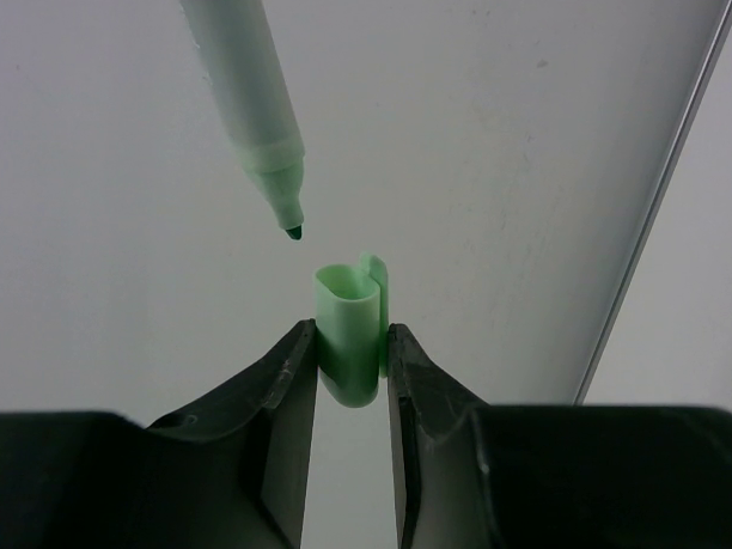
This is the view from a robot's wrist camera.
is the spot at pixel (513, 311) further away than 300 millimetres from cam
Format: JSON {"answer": true}
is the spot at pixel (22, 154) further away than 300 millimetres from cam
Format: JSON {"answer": true}
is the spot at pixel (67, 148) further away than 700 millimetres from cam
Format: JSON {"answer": false}
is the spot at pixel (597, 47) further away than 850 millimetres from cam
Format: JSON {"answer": false}
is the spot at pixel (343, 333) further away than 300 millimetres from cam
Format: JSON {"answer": false}
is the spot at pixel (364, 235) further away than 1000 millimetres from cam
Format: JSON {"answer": false}
